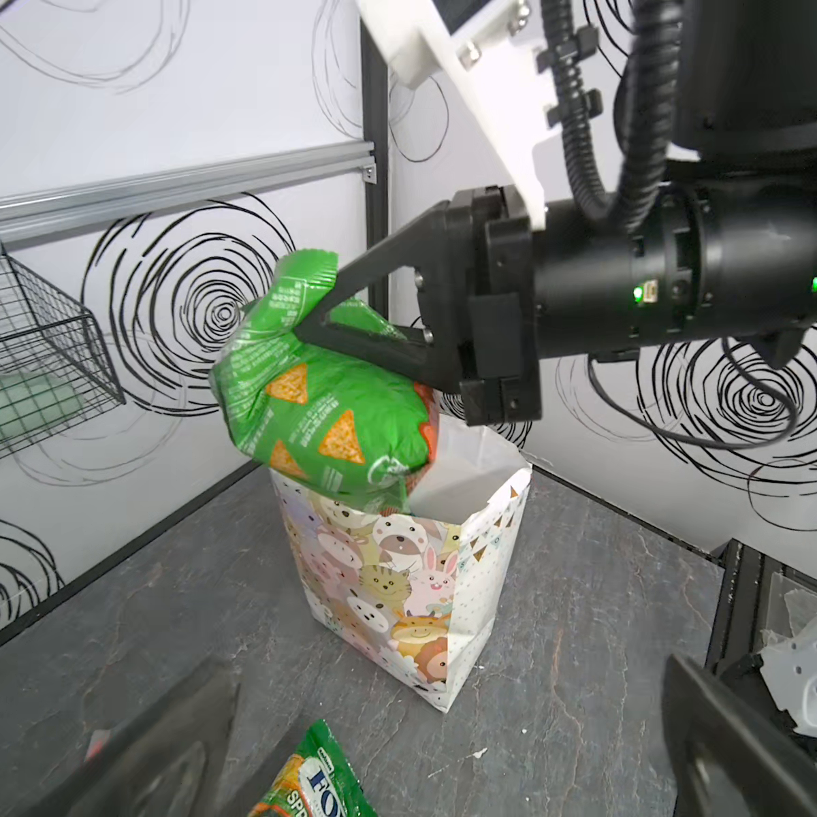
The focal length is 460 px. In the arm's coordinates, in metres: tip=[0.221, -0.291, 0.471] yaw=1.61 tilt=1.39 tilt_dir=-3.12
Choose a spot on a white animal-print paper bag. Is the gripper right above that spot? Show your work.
White animal-print paper bag: pixel (401, 580)
Going straight down, the gripper lands: below the picture
Offset right in the picture ~ -0.024 m
Offset up in the picture ~ 0.196 m
Picture right, in the arm's axes = (cos(yaw), sin(yaw)) = (cos(1.61), sin(1.61)) = (-0.039, 0.999)
Picture up, in the arm's axes = (-sin(yaw), cos(yaw)) = (-0.999, -0.039)
Move = offset right * picture right + offset up * picture up = -0.024 * (-0.039, 0.999) + 0.196 * (-0.999, -0.039) = (-0.195, -0.032) m
New position = tip + move = (0.221, -0.291) + (-0.195, -0.032) = (0.026, -0.323) m
Length of the move = sqrt((-0.195)**2 + (-0.032)**2) = 0.198 m
Lined up (within 0.02 m)? 0.198 >= 0.02, so no
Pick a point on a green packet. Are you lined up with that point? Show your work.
Green packet: pixel (324, 415)
Going straight down, the gripper lands: below the picture
Offset right in the picture ~ -0.047 m
Offset up in the picture ~ 0.094 m
Picture right, in the arm's axes = (cos(yaw), sin(yaw)) = (cos(1.61), sin(1.61)) = (-0.039, 0.999)
Picture up, in the arm's axes = (-sin(yaw), cos(yaw)) = (-0.999, -0.039)
Move = offset right * picture right + offset up * picture up = -0.047 * (-0.039, 0.999) + 0.094 * (-0.999, -0.039) = (-0.092, -0.051) m
New position = tip + move = (0.221, -0.291) + (-0.092, -0.051) = (0.129, -0.342) m
Length of the move = sqrt((-0.092)**2 + (-0.051)**2) = 0.105 m
Lined up (within 0.02 m)? 0.105 >= 0.02, so no
